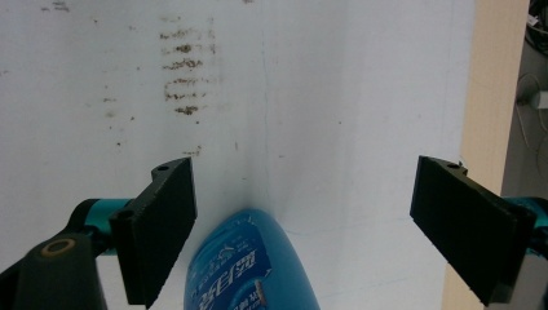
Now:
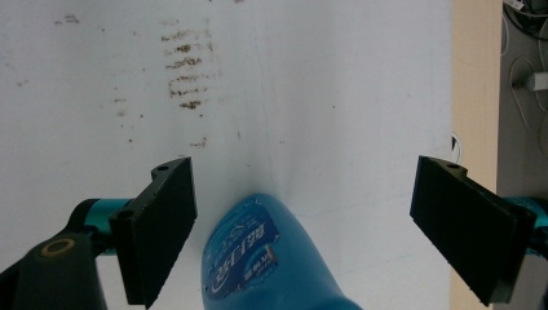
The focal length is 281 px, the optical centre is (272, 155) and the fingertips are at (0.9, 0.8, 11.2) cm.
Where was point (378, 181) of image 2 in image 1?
[378, 202]
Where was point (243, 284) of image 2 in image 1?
out of view
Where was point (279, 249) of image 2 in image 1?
[270, 287]
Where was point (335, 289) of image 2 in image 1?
out of view
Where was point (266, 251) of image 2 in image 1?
[256, 288]
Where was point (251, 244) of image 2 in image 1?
[240, 274]
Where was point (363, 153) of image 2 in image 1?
[366, 172]
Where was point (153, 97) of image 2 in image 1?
[146, 99]
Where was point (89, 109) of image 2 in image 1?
[75, 107]
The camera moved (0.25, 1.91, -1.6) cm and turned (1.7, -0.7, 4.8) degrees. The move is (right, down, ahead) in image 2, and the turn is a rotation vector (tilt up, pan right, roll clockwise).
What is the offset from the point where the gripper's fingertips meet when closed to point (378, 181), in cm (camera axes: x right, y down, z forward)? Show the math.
Same point in image 1: (378, 202)
Lens distortion: small
With the camera's turn undone = (378, 202) rotated by (-1.7, 0.7, -4.8) degrees = (386, 202)
Shift in y = 202 − 181 = 21 px
Pixels from centre = 202 − 155 = 47 px
Depth = (focal length × move down − pixels from centre × move ahead) / shift = (281 × 1.91 − 47 × (-1.6)) / 21 = (536.71 − (-75.2)) / 21 = 611.91 / 21 = 29.1 cm
Right of the camera = (x − centre x) × depth / focal length = (378 − 272) × 29.1 / 281 = 11.0 cm
Down from the camera = (y − centre y) × depth / focal length = (181 − 155) × 29.1 / 281 = 2.7 cm
From the fingertips = (right, down, depth) − fingertips = (11.0, 2.7, 29.1) − (0.9, 0.8, 11.2) = (10.1, 1.9, 17.9) cm
Would the fingertips close on that exact spot? no
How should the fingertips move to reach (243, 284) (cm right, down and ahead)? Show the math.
Same point in image 1: out of view, so can't triangulate
Estimated depth ≈ 15.0 cm
Right of the camera = (x − centre x) × depth / focal length = (243 − 272) × 15.0 / 281 = -1.5 cm
Down from the camera = (y − centre y) × depth / focal length = (284 − 155) × 15.0 / 281 = 6.9 cm
From the fingertips = (right, down, depth) − fingertips = (-1.5, 6.9, 15.0) − (0.9, 0.8, 11.2) = (-2.4, 6.1, 3.8) cm
Would the fingertips close on that exact spot? no
